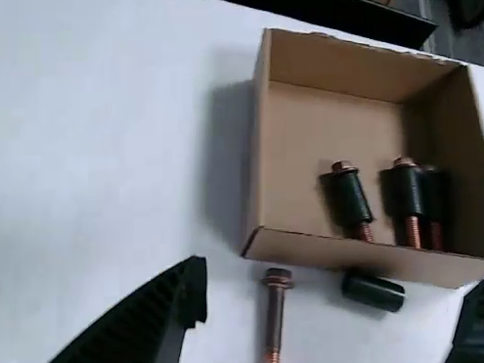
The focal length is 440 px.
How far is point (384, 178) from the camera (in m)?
0.319
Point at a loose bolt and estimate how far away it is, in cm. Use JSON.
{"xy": [275, 335], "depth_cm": 24.7}
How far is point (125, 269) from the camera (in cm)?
26.3
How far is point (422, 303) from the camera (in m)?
0.281
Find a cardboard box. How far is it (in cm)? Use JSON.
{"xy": [307, 125], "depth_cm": 33.1}
